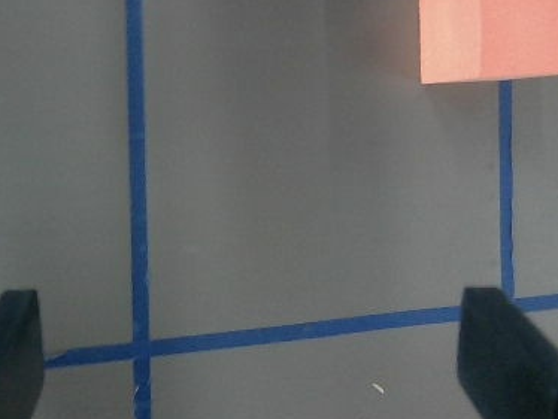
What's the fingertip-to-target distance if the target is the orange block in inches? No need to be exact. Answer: Approx. 11 in
